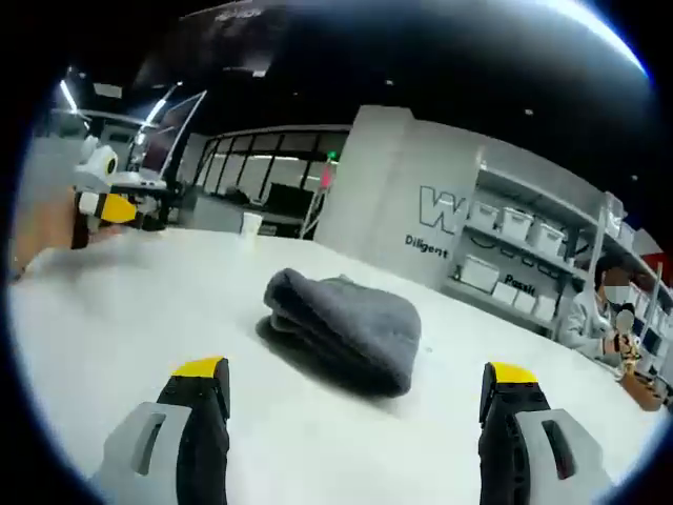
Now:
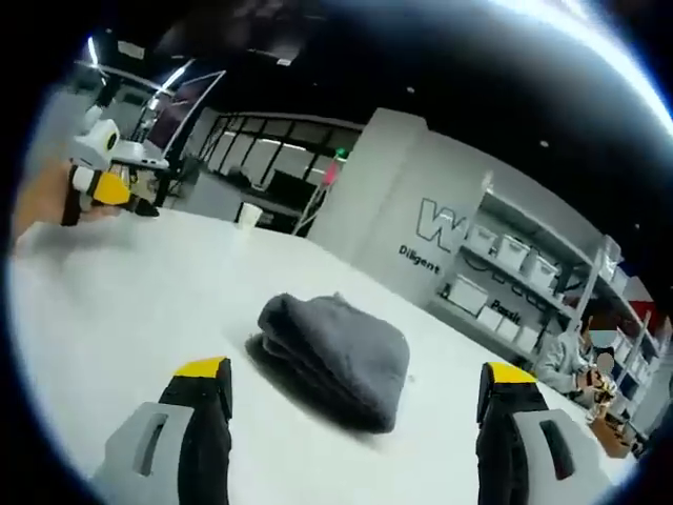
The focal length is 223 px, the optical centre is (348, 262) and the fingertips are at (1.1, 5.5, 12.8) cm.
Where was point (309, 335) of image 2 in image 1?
[314, 304]
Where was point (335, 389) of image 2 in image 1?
[344, 353]
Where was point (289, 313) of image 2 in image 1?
[293, 286]
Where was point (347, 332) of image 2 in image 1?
[354, 303]
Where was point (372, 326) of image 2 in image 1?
[380, 298]
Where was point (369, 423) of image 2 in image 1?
[382, 385]
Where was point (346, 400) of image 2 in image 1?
[356, 362]
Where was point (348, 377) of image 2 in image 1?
[355, 338]
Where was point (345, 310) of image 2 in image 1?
[351, 287]
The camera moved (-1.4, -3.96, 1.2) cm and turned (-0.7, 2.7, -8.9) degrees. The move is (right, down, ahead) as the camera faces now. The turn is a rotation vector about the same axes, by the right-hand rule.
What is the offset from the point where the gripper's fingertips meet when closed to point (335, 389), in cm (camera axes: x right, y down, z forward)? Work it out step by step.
Match in image 1: (344, 353)
Lens distortion: too large to triangulate
Estimated depth ≈ 19.2 cm
Right of the camera ≈ -1.2 cm
Down from the camera ≈ 12.4 cm
From the fingertips = (right, down, depth) − fingertips = (-1.2, 12.4, 19.2) − (1.1, 5.5, 12.8) = (-2.3, 6.9, 6.4) cm
Between the fingers? no
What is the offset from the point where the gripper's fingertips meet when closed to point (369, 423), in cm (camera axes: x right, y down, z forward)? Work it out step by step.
Match in image 1: (382, 385)
Lens distortion: too large to triangulate
Estimated depth ≈ 18.7 cm
Right of the camera ≈ 2.2 cm
Down from the camera ≈ 16.7 cm
From the fingertips = (right, down, depth) − fingertips = (2.2, 16.7, 18.7) − (1.1, 5.5, 12.8) = (1.1, 11.2, 5.9) cm
Between the fingers? no
